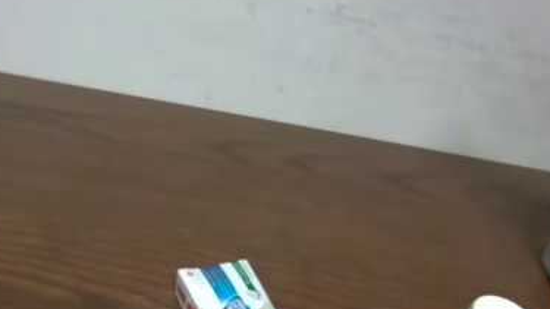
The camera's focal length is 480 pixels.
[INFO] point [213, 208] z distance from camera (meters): 0.433
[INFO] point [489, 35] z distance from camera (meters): 0.571
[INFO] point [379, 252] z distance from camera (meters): 0.420
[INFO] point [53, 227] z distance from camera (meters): 0.369
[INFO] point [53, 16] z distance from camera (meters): 0.573
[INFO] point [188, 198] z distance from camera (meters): 0.440
